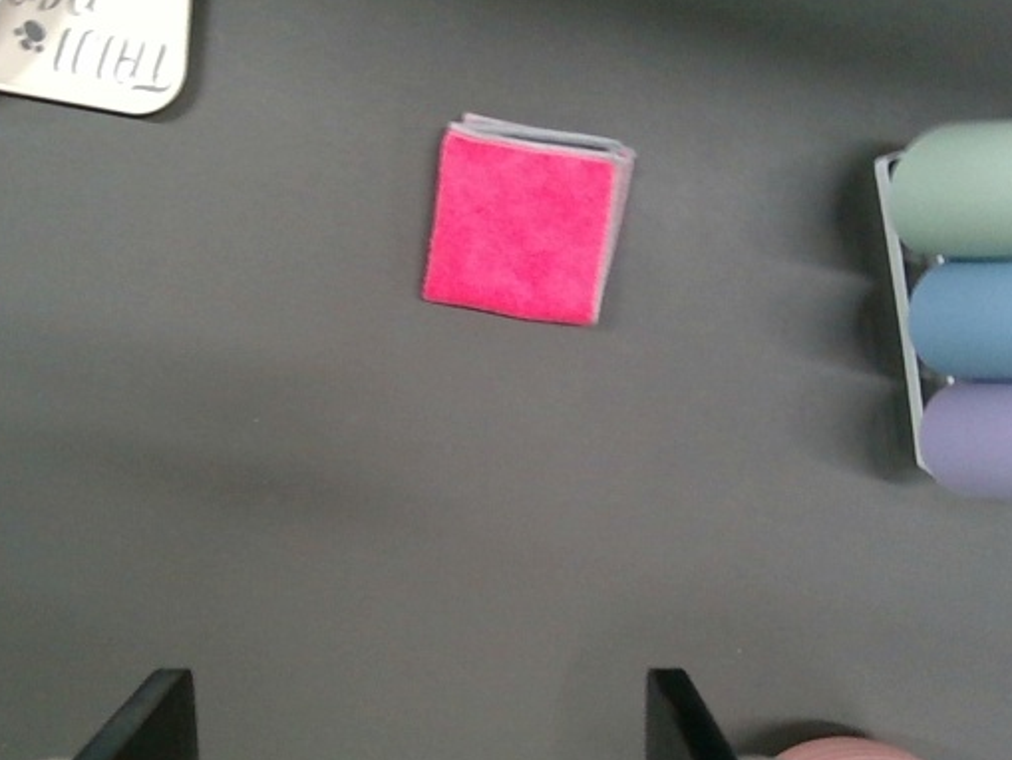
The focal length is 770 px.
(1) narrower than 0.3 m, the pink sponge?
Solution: yep
